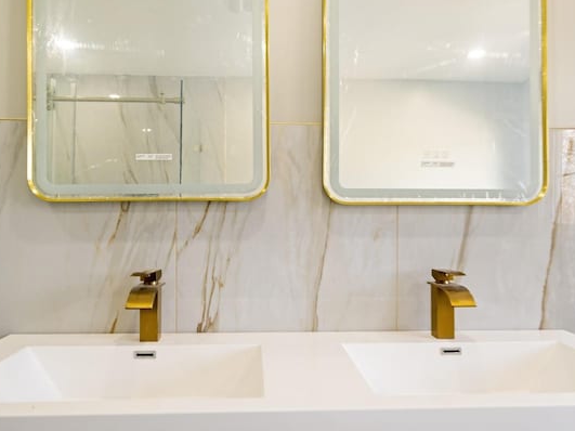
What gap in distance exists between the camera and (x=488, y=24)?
106 centimetres

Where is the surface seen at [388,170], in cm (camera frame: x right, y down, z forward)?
(25, -11, 103)

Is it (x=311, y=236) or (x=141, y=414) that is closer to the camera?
(x=141, y=414)

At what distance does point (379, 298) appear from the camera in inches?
41.1

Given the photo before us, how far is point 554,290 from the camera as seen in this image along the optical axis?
1075mm

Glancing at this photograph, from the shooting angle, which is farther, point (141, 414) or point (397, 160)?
point (397, 160)

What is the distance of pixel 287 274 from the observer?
103cm

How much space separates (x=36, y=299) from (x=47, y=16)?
0.68 m

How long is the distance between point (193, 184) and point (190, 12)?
420mm

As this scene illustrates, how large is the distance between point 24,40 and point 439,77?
1.03 metres

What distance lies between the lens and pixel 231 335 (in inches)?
39.2

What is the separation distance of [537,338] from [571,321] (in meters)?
0.17

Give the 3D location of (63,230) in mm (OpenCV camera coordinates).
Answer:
(-552, 36, 996)

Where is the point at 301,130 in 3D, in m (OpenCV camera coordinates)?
(0.04, -0.21, 1.04)

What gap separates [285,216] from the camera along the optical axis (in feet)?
3.39

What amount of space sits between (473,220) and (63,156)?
1032mm

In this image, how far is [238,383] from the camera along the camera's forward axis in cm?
87

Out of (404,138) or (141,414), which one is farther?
(404,138)

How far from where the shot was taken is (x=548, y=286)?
3.52 feet

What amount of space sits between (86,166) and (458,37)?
974 millimetres

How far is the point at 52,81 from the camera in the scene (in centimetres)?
98
